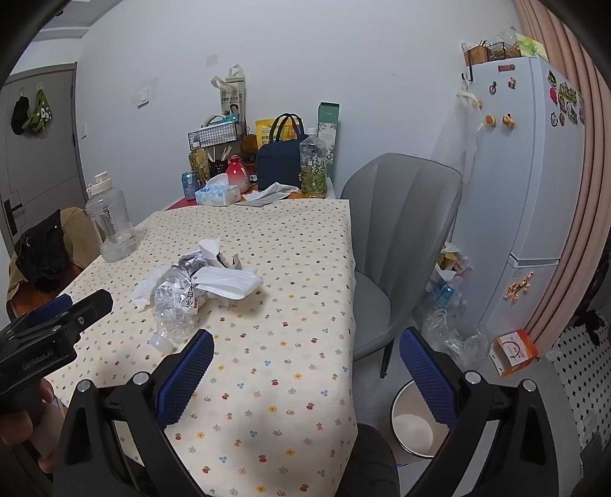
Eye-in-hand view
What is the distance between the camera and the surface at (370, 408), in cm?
81.6
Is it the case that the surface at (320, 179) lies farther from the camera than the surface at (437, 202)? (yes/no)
yes
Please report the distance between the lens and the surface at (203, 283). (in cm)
28.2
